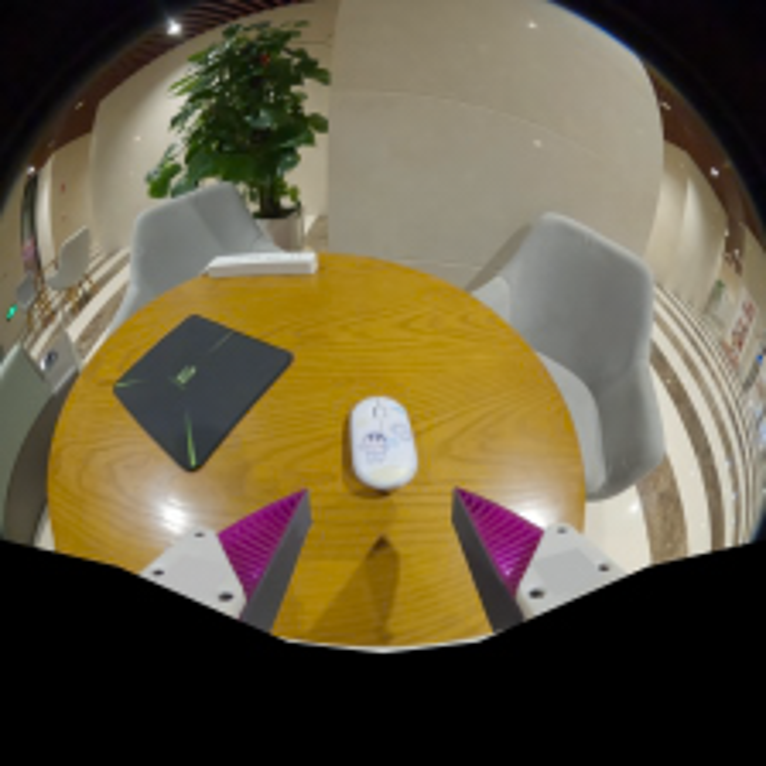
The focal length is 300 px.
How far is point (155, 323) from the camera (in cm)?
42.2
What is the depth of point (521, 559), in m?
0.085
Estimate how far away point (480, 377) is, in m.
0.373
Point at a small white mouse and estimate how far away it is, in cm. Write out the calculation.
Location: (384, 456)
Opposite edges: (355, 447), (412, 440)
Span in pixels = √((412 − 355)² + (447 − 440)²) = 57 px
Physical span ≈ 5.4 cm
Depth = focal length × physical span ÷ span in pixels = 300 × 5.4 ÷ 57 = 28.4 cm
